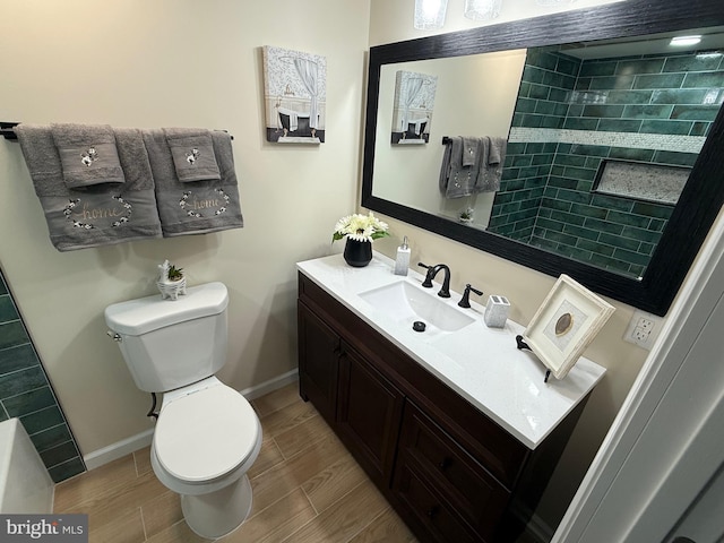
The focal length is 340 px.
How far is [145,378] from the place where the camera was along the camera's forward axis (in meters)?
1.40

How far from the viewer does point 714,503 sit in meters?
0.38

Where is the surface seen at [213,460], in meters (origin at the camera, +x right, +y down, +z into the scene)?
(-0.51, 0.66, 1.17)

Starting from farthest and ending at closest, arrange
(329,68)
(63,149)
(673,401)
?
(329,68), (63,149), (673,401)

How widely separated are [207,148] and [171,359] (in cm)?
87

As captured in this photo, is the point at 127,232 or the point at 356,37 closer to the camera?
the point at 127,232

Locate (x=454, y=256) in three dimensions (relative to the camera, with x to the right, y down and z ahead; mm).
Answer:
(414, -69, 1518)

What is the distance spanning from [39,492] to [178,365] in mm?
700

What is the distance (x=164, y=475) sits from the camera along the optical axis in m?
1.16

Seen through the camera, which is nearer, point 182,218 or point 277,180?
point 182,218

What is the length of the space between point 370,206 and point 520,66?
953 mm

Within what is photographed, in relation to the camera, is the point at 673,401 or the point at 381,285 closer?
the point at 673,401

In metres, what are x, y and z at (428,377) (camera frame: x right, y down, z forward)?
(0.22, 0.35, 1.11)

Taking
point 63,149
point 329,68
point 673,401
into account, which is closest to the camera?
point 673,401

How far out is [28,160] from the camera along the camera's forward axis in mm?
1022

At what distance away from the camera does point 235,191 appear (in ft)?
4.67

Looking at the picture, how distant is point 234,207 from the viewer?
1435mm

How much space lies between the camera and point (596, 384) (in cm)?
109

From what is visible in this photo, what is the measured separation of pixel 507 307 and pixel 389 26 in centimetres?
136

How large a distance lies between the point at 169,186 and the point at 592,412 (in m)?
1.71

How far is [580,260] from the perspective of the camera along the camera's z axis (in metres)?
1.10

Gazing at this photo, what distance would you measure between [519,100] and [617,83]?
0.31 metres

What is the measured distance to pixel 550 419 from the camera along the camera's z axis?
35.4 inches
